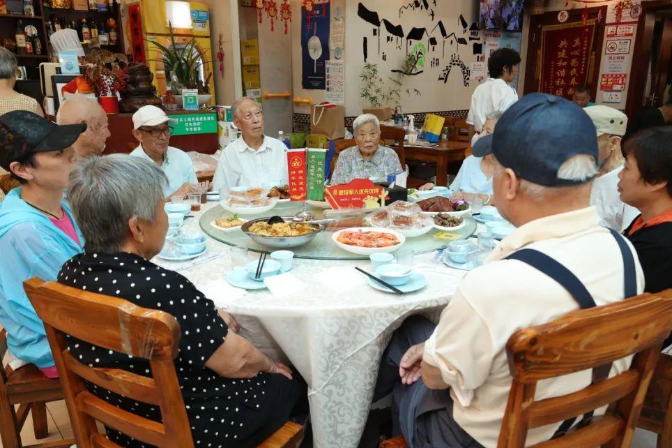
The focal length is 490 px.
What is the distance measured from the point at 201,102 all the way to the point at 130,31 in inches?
82.7

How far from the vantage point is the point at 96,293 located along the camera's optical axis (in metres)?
1.04

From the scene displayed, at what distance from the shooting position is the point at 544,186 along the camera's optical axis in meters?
1.02

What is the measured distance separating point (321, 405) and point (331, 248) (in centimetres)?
62

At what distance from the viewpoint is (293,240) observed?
181cm

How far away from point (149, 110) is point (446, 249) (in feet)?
6.62

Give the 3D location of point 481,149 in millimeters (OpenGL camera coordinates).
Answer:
(471, 240, -1583)

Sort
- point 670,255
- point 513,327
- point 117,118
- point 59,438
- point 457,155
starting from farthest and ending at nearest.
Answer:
point 457,155, point 117,118, point 59,438, point 670,255, point 513,327

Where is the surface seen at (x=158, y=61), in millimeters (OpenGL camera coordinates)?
(-2004, 1829, -5549)

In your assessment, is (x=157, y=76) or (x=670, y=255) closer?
(x=670, y=255)

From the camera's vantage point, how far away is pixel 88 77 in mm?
3776

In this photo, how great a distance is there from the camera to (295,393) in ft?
4.91

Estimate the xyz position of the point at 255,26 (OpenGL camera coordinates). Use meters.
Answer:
(-1.09, 2.67, -6.66)

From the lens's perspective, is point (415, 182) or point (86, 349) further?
point (415, 182)

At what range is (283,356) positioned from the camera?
1.63 meters

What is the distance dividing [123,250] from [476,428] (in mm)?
941

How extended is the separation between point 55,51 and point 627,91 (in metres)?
7.26

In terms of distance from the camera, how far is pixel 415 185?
5016 mm

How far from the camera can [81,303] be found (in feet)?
3.17

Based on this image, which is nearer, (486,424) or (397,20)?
(486,424)

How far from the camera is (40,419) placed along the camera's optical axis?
207 cm

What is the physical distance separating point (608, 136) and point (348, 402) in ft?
6.29

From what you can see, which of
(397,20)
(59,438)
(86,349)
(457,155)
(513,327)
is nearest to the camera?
(513,327)
